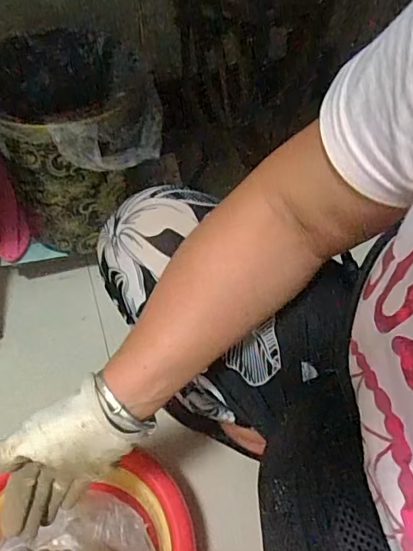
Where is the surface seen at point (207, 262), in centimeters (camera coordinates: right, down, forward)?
(0.0, -0.9, 37.5)

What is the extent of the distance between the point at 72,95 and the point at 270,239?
1.912 ft

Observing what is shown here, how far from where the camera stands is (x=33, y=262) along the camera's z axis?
83.1cm

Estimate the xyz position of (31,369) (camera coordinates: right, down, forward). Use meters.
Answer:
(-0.290, 0.156, 0.801)

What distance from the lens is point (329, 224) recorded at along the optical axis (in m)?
0.368

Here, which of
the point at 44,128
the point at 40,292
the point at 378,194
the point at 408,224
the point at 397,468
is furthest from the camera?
the point at 40,292

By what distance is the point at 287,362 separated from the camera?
1.435 feet

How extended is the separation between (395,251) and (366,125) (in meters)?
0.075

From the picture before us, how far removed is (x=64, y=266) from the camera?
0.872 m

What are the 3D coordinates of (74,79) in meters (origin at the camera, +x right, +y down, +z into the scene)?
(-0.206, -0.301, 0.796)

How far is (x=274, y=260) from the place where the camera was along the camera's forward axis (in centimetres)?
37.5

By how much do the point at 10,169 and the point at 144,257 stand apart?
1.209ft

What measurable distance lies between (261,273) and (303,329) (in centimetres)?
8.2

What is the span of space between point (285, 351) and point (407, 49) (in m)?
0.246

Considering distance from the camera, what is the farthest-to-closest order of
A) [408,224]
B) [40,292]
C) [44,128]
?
[40,292]
[44,128]
[408,224]

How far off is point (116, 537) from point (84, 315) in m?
0.363

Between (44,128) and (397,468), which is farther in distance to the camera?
(44,128)

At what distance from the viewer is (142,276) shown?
42.9 centimetres

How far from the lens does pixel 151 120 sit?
0.678 m

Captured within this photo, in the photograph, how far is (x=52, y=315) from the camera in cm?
83.0

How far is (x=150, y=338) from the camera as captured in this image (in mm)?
378

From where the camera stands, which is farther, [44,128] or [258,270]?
[44,128]
